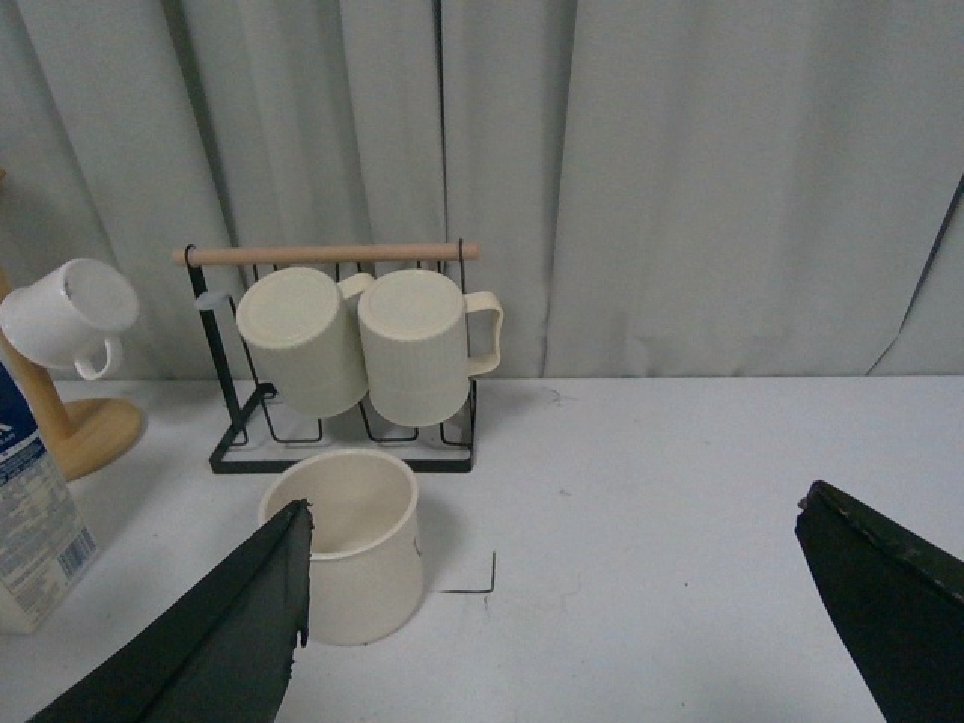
Moving straight along its axis, the tool tip reaches the level of the white mug at (413, 309) after 30.7 cm.
Lining up the fingers on the cup at (366, 573) means moving them 7.3 cm to the left and 19.5 cm down.
Relative to the end effector, the white mug at (413, 309) falls on the left.
Projected onto the approach axis, the distance from the fingertips to the cup at (366, 573) comes to 15.5 cm.
